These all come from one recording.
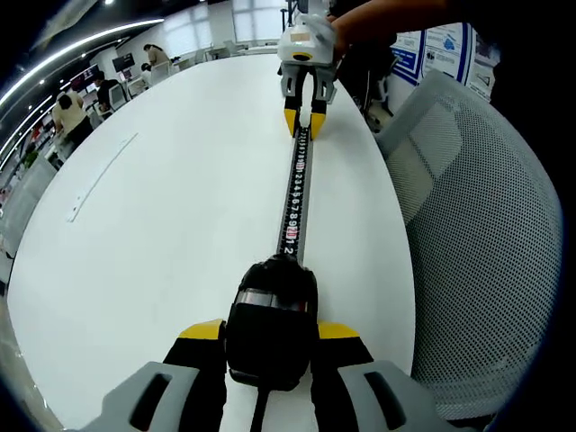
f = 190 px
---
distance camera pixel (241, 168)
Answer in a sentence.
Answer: The distance from the camera to pixel (241, 168) is 10.1 in.
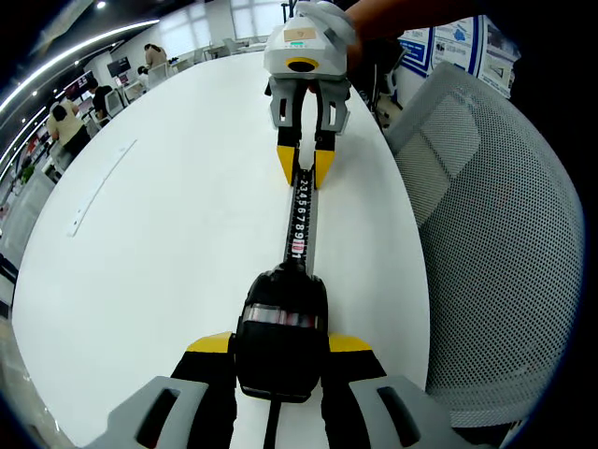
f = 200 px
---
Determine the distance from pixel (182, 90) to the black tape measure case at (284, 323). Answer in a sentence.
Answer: Measured point to point, pixel (182, 90) and the black tape measure case at (284, 323) are 36.4 in apart.
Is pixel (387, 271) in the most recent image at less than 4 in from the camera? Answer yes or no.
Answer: no
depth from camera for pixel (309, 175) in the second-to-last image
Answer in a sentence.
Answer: The distance between the camera and pixel (309, 175) in the second-to-last image comes out to 9.5 in.
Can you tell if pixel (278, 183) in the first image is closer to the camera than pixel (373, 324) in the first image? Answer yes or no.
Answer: no
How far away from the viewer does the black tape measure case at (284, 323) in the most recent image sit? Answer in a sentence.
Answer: The range from the camera to the black tape measure case at (284, 323) in the most recent image is 3.2 in.
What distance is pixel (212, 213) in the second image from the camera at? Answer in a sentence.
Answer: The distance between the lens and pixel (212, 213) in the second image is 8.8 in.
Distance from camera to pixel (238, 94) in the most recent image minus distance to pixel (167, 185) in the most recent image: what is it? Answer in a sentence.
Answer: The depth offset of pixel (238, 94) in the most recent image relative to pixel (167, 185) in the most recent image is 6.8 in.
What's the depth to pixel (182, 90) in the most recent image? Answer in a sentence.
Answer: Pixel (182, 90) in the most recent image appears at a camera distance of 22.4 in.
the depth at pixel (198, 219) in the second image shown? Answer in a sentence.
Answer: The distance from the camera to pixel (198, 219) in the second image shown is 8.7 in.
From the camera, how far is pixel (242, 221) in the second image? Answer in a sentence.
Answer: The photo places pixel (242, 221) in the second image at a depth of 8.5 in.
